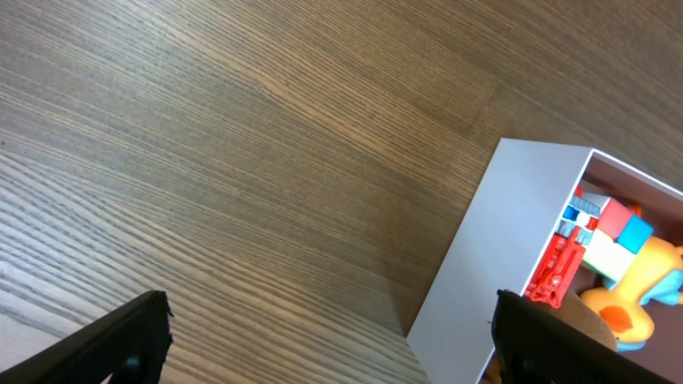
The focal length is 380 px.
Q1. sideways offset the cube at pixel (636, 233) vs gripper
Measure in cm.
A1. right 22.9

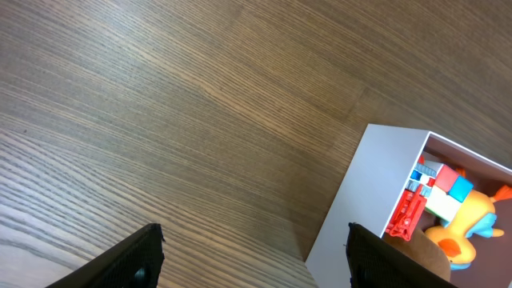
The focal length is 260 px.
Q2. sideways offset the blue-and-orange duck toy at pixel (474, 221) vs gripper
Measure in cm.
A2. right 25.3

